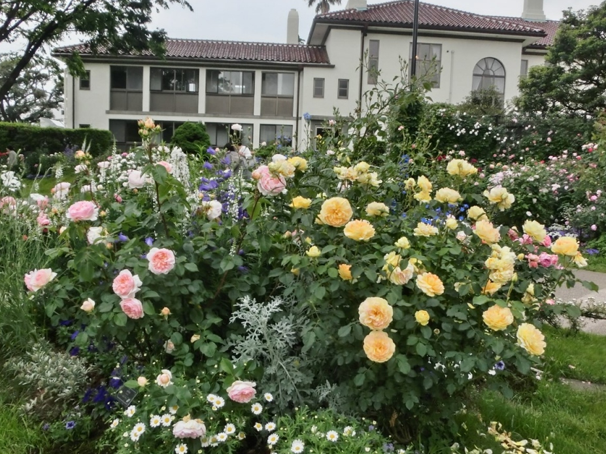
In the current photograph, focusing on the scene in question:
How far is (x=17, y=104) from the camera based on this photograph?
1440 inches

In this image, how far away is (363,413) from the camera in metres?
2.02

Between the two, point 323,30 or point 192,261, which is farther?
point 323,30

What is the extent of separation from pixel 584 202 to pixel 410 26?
55.2 feet

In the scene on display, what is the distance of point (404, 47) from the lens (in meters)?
23.5

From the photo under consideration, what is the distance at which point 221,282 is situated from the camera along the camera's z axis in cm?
231

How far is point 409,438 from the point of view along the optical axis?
213 cm

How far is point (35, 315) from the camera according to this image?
2.89 m

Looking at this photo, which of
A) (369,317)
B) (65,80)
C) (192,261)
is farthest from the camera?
(65,80)

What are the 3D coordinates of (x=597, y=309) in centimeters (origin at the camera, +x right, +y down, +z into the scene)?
(247, 70, 444)

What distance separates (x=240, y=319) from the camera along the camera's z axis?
2.40 metres

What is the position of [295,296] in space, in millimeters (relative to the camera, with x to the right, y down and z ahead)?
(-34, 303, 2323)

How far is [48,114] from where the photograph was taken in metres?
37.1

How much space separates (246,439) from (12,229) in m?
2.05

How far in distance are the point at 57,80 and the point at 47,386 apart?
34641 mm

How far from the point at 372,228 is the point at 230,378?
76cm

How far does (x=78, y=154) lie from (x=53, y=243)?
62cm

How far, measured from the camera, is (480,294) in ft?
6.15

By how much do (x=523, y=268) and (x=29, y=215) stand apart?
9.28ft

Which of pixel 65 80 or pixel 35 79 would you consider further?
pixel 35 79

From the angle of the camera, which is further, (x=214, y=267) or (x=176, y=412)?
(x=214, y=267)

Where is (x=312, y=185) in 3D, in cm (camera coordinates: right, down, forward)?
(4, -18, 237)

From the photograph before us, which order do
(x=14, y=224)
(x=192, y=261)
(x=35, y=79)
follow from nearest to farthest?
(x=192, y=261), (x=14, y=224), (x=35, y=79)
